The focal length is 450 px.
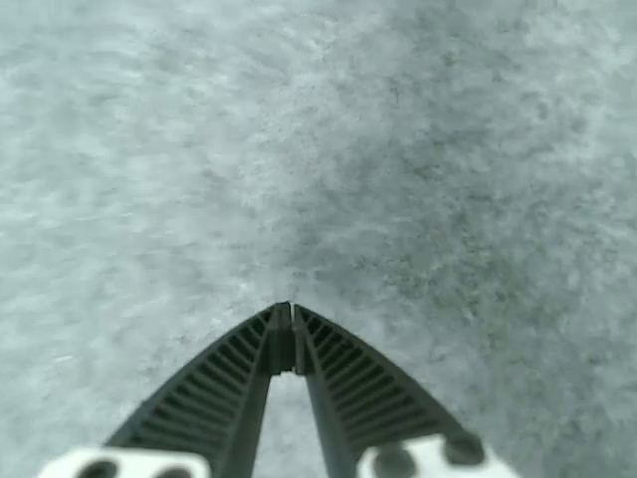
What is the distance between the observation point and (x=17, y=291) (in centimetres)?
16.7

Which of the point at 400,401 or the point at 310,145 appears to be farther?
the point at 310,145

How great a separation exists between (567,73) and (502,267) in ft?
0.217

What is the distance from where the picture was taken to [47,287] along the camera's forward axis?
16.6 cm

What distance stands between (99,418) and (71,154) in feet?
0.316

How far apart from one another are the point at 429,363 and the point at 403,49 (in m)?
0.106

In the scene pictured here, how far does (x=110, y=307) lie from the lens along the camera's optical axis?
6.41 inches

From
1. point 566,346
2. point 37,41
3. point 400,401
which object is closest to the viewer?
point 400,401

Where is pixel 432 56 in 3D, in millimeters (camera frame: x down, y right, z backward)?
(-61, 39, -151)

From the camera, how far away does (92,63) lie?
164 mm

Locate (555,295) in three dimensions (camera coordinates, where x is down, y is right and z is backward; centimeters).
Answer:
(1.8, 7.8, -14.7)

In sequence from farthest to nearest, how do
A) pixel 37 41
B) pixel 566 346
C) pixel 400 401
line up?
pixel 37 41, pixel 566 346, pixel 400 401

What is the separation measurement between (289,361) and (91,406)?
91 millimetres

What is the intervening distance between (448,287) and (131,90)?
0.131m

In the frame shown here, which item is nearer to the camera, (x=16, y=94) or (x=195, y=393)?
(x=195, y=393)

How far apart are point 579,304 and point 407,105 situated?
8.6cm

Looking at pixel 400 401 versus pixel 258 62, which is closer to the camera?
pixel 400 401

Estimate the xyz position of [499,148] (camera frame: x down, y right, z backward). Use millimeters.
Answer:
(-30, 60, -148)

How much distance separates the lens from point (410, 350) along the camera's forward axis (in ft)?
0.497

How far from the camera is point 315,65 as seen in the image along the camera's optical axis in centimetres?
15.5

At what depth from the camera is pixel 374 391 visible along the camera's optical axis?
0.093m

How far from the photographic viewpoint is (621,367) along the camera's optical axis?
0.474 feet

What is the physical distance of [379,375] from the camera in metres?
0.098
